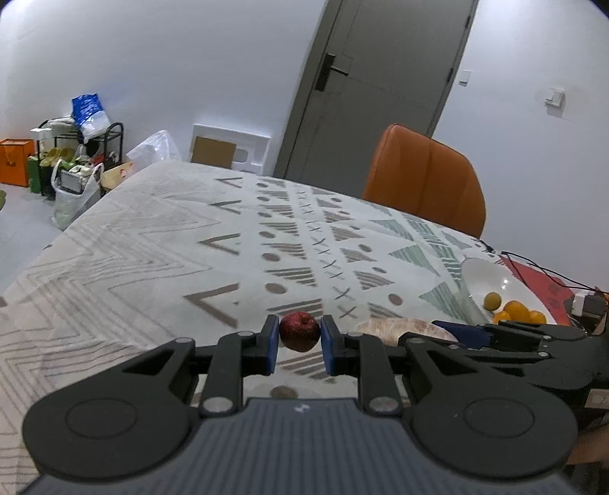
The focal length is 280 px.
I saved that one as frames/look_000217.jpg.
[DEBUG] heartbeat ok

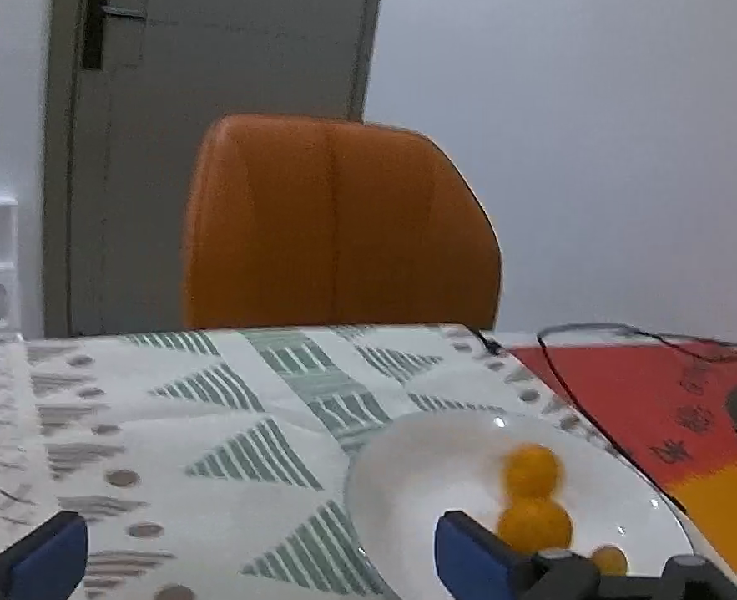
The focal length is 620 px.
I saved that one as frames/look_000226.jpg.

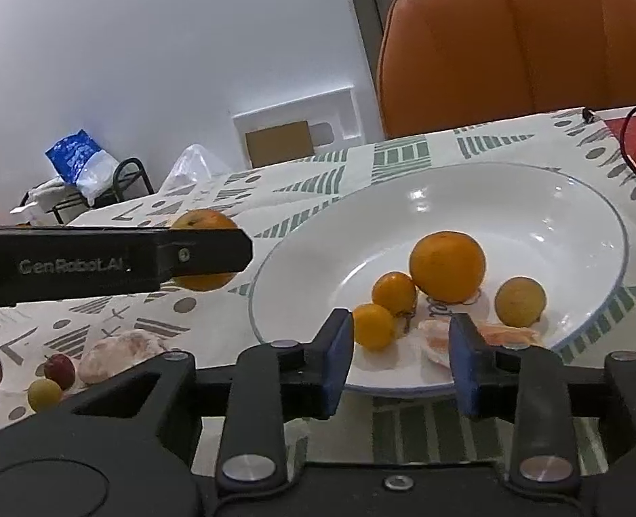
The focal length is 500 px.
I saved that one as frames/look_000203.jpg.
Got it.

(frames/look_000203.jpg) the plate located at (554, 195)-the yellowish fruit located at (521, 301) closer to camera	the yellowish fruit
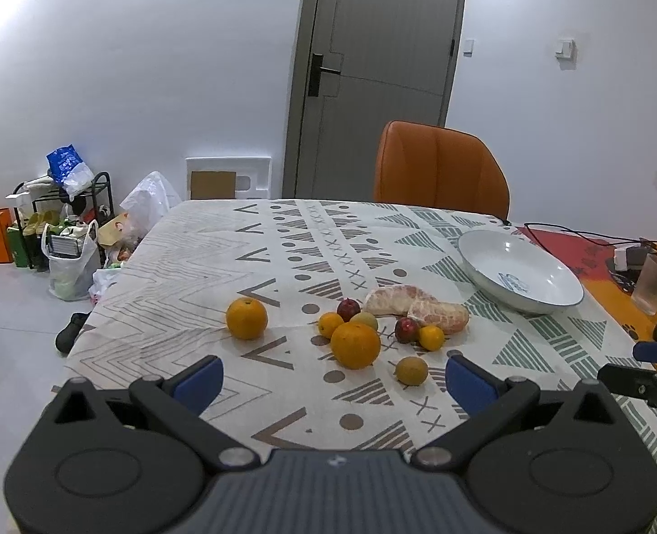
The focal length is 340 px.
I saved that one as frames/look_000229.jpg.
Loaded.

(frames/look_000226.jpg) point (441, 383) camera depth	50 cm
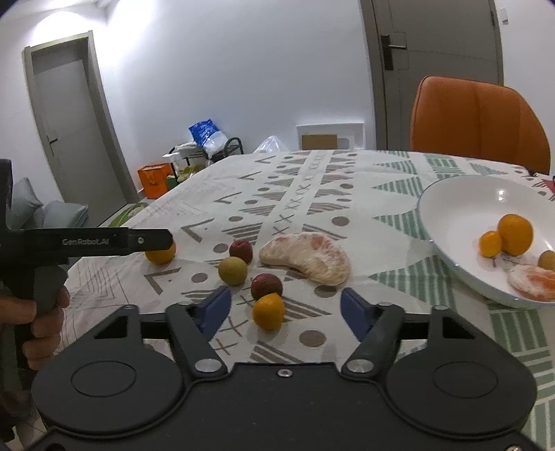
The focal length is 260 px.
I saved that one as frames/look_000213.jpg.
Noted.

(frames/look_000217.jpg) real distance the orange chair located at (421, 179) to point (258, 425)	85 cm
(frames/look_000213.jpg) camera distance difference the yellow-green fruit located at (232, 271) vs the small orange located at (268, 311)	5 cm
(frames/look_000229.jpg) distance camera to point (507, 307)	39 cm
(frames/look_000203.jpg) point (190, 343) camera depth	32 cm
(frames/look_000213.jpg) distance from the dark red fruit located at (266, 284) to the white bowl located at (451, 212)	21 cm
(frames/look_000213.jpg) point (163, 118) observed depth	202 cm
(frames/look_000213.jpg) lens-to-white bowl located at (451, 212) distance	24 cm
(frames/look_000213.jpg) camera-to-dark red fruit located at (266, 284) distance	20 cm
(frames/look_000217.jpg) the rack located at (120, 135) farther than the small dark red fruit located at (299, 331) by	123 cm
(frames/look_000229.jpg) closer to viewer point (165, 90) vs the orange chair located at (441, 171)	the orange chair located at (441, 171)
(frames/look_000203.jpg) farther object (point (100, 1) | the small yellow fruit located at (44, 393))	point (100, 1)
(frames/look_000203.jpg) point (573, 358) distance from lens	22 cm
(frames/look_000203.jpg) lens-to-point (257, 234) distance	43 cm
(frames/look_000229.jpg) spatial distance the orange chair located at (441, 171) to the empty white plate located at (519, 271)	55 cm
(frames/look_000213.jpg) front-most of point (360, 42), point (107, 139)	point (360, 42)
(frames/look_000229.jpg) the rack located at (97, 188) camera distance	147 cm
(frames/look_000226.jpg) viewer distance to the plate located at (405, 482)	34 cm
